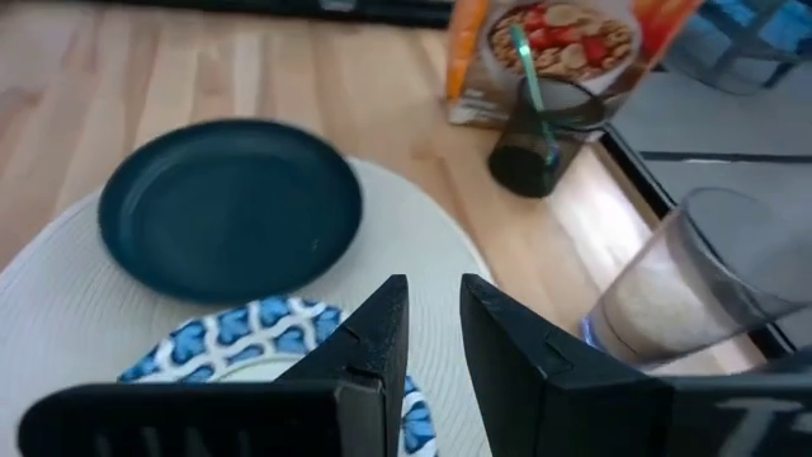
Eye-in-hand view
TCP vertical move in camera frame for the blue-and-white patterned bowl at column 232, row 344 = down
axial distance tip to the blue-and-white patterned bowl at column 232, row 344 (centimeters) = 12.3
